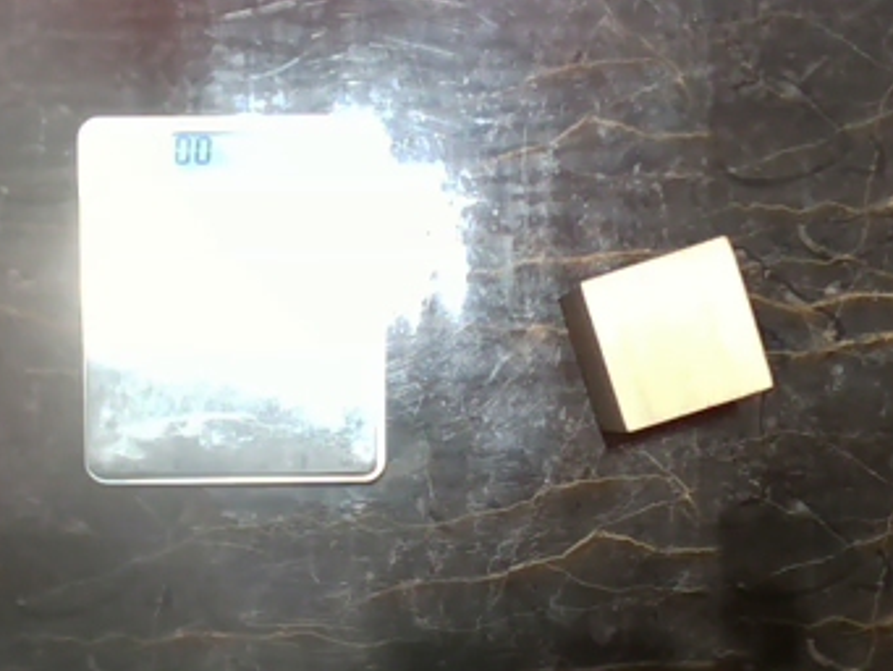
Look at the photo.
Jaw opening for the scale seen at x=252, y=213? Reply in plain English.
roughly 116mm
